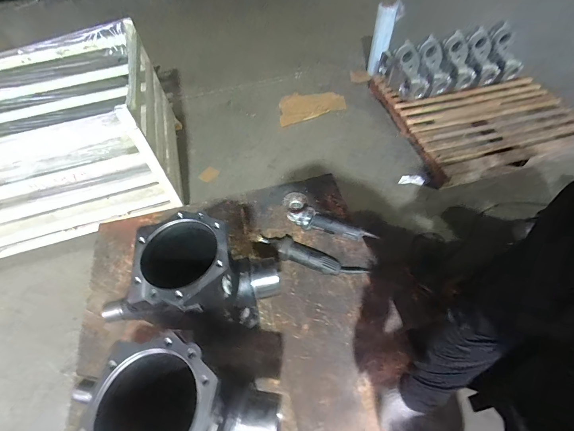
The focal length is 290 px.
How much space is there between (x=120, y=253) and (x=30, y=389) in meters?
0.831

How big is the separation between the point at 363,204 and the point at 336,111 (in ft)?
2.705

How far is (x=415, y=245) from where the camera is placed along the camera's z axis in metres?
1.470

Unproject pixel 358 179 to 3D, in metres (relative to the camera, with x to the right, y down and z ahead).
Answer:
(0.436, -0.222, 1.748)

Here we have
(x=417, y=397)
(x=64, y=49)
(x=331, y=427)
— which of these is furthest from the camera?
(x=64, y=49)

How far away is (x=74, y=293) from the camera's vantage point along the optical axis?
1466mm

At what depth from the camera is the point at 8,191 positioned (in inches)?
53.63

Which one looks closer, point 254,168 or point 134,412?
point 134,412

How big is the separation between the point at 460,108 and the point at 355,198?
0.926 meters

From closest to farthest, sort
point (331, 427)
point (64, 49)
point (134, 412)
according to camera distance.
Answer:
point (134, 412)
point (331, 427)
point (64, 49)

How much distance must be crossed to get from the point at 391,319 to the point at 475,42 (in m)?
1.805

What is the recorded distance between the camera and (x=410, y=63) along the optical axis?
1786 millimetres

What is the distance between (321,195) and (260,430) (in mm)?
766

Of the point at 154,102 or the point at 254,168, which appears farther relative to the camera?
the point at 254,168

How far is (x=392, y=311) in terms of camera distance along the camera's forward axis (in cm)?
83.9

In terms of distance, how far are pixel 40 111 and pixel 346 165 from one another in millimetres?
2155

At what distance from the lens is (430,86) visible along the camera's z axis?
1.845 m

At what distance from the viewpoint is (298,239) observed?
102.0 cm

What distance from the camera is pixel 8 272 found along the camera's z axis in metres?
1.549

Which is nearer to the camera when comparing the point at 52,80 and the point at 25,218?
the point at 25,218

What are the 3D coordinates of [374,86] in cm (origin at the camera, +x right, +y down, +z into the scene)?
(71.2, -104.5, 232.6)

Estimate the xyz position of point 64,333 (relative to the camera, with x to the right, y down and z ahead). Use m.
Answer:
(-1.052, 0.559, 1.356)

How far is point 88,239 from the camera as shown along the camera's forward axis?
158.6 centimetres
